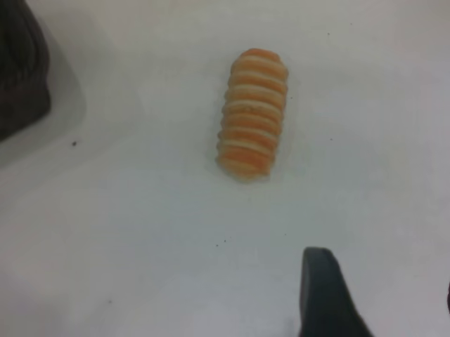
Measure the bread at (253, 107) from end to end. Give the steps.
True span ≈ 14.3 cm
Endpoints: (242, 180), (263, 50)
Apparent span = √((263 - 242)² + (180 - 50)²) = 132 px
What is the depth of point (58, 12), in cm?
53.3
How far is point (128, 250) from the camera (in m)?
0.418
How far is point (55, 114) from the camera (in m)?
0.479
